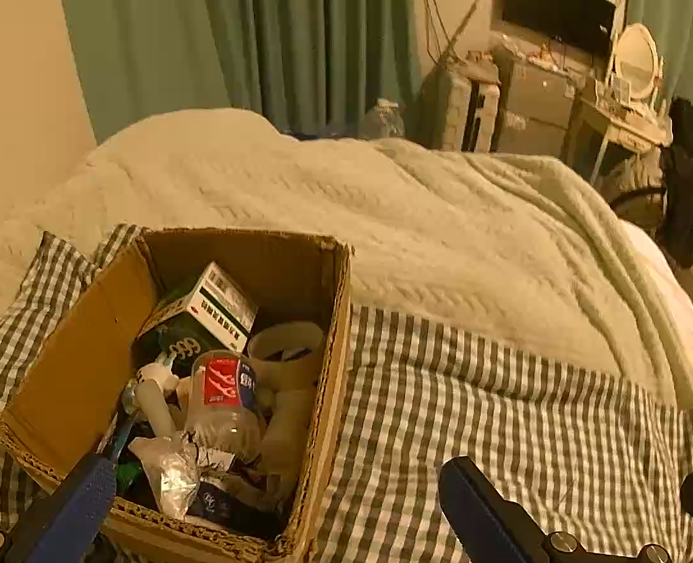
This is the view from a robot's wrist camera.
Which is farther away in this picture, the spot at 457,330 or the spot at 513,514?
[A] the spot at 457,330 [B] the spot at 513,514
A
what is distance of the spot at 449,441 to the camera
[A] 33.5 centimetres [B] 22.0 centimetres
A
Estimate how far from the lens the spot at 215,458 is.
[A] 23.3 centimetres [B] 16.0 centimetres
A
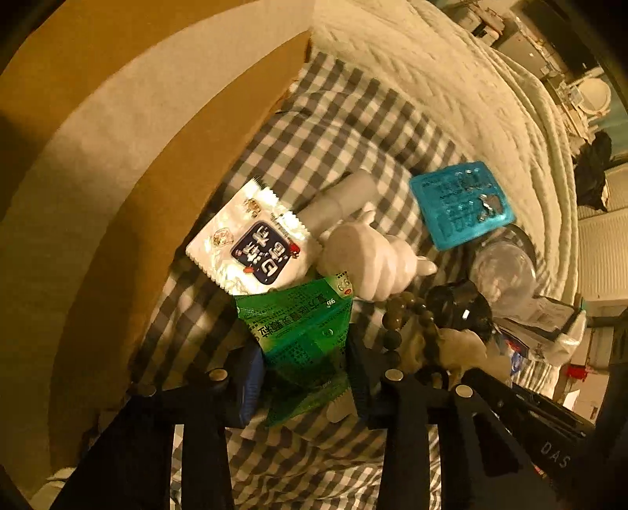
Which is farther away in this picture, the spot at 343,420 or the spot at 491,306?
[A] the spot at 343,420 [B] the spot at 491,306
B
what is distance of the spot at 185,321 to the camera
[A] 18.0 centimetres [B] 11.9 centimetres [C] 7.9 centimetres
B
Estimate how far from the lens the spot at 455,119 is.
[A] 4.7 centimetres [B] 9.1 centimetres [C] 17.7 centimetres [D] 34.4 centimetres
C
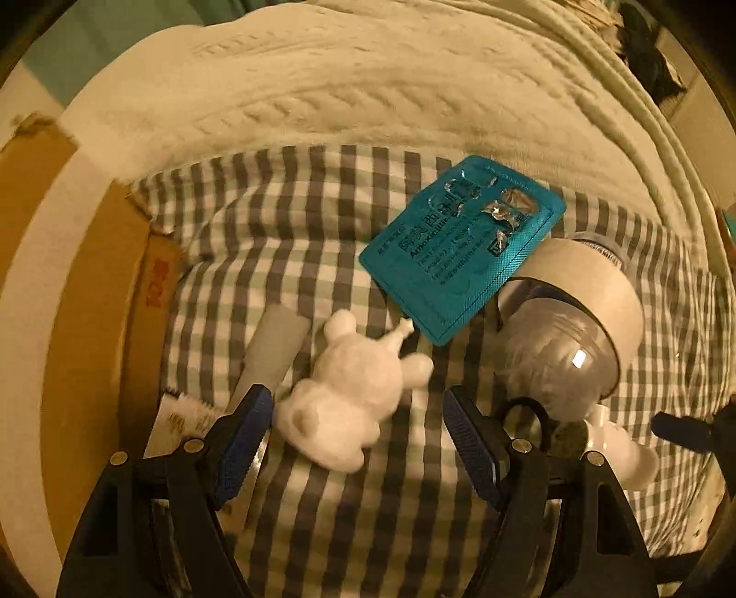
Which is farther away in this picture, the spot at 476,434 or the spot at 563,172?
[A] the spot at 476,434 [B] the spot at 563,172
B
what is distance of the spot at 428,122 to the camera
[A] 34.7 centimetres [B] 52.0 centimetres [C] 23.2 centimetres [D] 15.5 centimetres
D
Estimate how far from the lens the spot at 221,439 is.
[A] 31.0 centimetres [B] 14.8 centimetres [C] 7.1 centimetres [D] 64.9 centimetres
C
